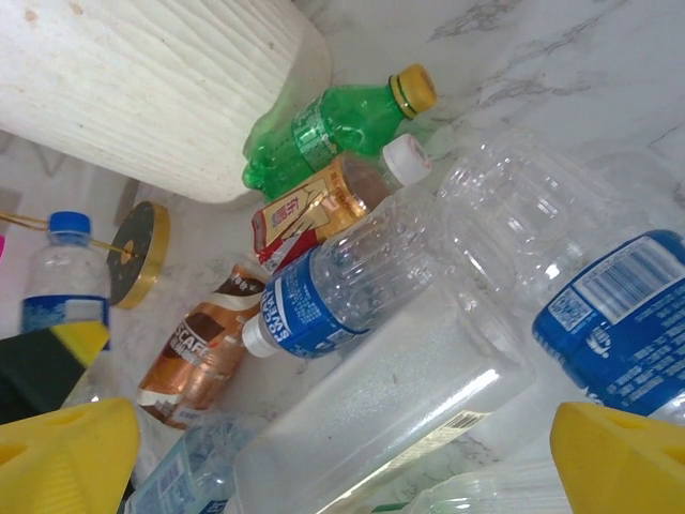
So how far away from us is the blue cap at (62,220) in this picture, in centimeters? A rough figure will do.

33 cm

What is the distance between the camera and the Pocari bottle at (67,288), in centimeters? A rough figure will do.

30 cm

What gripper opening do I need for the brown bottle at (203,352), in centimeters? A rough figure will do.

6 cm

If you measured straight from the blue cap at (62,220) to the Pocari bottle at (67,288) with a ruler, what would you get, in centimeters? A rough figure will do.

6 cm

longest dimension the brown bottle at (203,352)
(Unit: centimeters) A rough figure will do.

14 cm

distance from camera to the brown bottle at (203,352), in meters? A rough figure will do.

0.32 m

